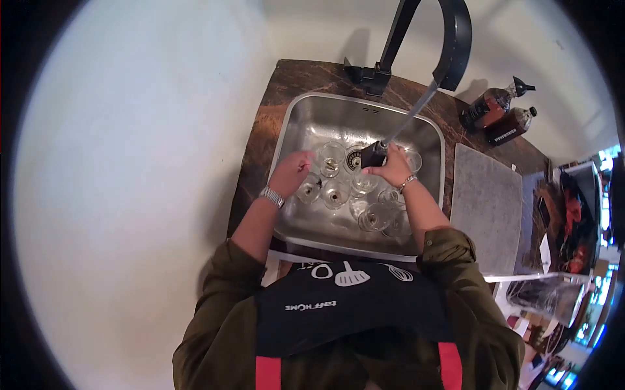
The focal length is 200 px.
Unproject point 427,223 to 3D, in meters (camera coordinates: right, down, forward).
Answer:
(0.203, 0.040, 0.339)

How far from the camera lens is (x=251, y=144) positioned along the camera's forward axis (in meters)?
0.510

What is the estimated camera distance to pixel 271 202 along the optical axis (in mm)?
388

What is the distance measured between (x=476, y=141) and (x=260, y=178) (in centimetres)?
69.8

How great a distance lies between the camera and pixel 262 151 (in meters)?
0.505

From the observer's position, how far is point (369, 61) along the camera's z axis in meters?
0.497

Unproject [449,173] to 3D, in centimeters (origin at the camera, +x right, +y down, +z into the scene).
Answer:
(37.4, -8.5, 49.1)

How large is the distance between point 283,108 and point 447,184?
51.8 cm

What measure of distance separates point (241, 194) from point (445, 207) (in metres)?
0.558

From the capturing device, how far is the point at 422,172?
1.909ft

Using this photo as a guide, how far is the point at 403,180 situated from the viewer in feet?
1.325

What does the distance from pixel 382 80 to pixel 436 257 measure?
45.2 centimetres

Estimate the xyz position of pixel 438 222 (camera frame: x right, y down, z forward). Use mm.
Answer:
(229, 39, 339)

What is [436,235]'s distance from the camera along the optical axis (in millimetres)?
319

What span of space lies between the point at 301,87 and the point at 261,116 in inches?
5.98

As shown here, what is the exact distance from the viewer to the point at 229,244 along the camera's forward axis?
0.339 m

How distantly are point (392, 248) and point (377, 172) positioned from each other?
251 mm

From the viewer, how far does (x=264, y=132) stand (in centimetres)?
51.2
